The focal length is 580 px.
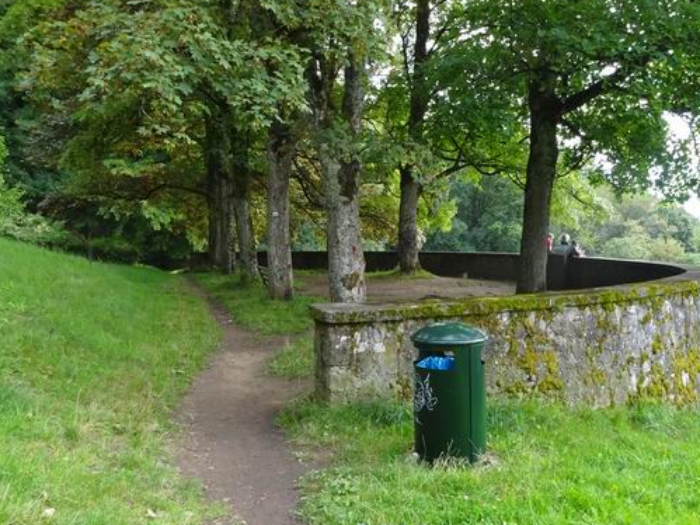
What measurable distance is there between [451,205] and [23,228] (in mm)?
13883

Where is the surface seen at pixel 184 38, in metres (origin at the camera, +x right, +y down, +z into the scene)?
(-1.71, -2.31, 6.19)

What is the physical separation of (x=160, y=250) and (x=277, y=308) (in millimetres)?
15255

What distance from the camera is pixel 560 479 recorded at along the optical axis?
13.2 ft

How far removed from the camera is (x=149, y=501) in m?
3.89

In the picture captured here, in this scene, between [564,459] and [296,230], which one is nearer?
[564,459]

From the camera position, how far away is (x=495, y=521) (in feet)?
11.3

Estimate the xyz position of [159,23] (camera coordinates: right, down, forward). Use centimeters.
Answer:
(-200, -252, 633)

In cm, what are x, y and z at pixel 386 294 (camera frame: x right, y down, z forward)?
(89, 76, 1409)

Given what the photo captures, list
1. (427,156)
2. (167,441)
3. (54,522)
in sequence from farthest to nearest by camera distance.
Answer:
(427,156) → (167,441) → (54,522)

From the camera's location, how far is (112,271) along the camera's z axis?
1509 cm

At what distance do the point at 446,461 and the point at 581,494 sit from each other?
1.05 metres

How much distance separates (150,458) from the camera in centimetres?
469

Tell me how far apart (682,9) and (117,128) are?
12726 millimetres

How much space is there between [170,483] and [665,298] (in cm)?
625

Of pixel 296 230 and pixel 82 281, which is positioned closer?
pixel 82 281

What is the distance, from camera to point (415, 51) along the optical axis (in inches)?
635

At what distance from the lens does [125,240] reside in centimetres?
2446

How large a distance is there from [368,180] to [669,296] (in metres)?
6.85

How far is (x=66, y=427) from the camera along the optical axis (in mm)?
4707

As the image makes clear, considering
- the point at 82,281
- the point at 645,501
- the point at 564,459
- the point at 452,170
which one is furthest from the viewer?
the point at 452,170

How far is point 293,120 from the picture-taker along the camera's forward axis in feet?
34.4
